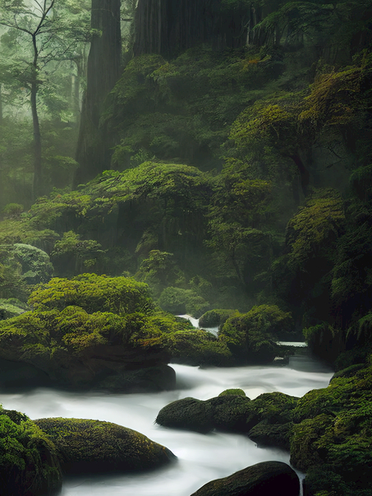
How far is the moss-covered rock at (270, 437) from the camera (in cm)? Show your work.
Endpoints: (248, 434), (290, 434)
Physical size: about 27.9 cm
Apparent size = 290 - 248 = 42 px
Focal length: about 600 px
Distance = focal length * physical size / apparent size = 600 * 27.9 / 42 = 398.6 cm
